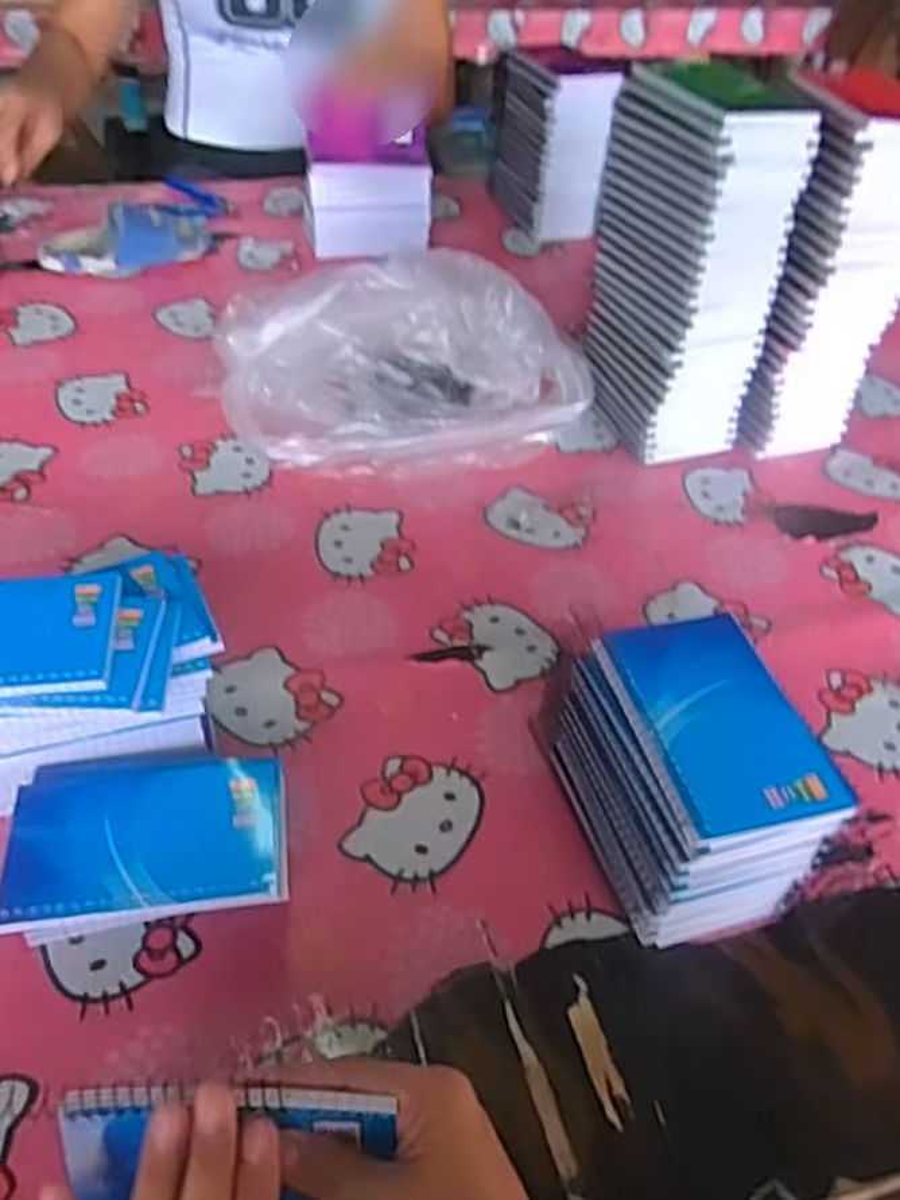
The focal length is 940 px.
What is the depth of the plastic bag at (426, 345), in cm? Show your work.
Endpoints: (222, 402), (575, 348)
True size ≈ 30.4 cm
Size in the image = √((575 - 222)² + (402 - 348)²) = 357 px
Distance from the camera = focal length · true size / size in the image = 940 · 30.4 / 357 = 80.0 cm
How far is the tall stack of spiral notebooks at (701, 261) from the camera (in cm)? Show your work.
Endpoints: (745, 69), (636, 458)
True size ≈ 34.4 cm
Size in the image = √((745 - 636)² + (458 - 69)²) = 404 px
Distance from the camera = focal length · true size / size in the image = 940 · 34.4 / 404 = 80.0 cm
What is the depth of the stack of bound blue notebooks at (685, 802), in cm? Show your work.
Endpoints: (620, 629), (765, 921)
True size ≈ 17.6 cm
Size in the image = √((765 - 620)² + (921 - 629)²) = 326 px
Distance from the camera = focal length · true size / size in the image = 940 · 17.6 / 326 = 50.7 cm
